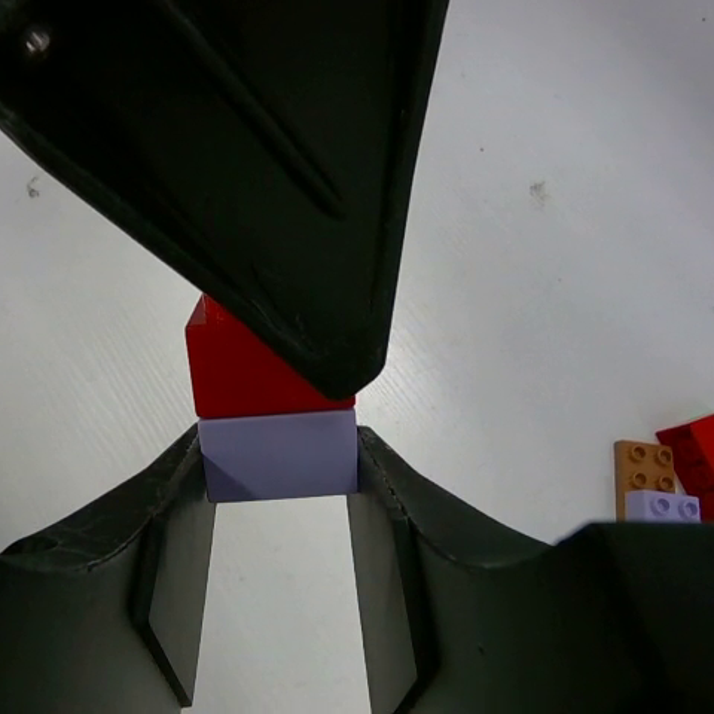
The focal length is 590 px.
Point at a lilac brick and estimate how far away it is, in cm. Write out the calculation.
Pixel: (280, 454)
Opposite edges: (204, 462), (356, 451)
Size in pixels = √((356 − 204)² + (462 − 451)²) = 152 px
True size ≈ 3.1 cm
Distance from the camera = focal length × true size / size in pixels = 590 × 3.1 / 152 = 12.0 cm
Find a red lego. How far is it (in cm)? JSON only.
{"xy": [241, 380], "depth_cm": 11.2}
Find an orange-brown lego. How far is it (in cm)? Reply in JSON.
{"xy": [644, 464], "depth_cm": 34.8}
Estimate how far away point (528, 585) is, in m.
0.042
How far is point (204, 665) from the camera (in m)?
0.317
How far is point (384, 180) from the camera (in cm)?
8.9
